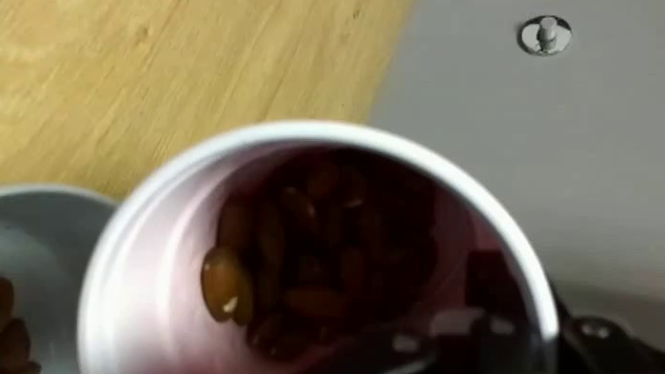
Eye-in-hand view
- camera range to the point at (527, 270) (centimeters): 13
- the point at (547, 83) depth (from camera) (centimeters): 107
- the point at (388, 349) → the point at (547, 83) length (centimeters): 102
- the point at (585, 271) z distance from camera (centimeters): 94
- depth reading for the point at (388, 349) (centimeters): 12
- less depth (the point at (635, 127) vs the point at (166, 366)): point at (166, 366)
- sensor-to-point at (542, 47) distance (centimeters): 109
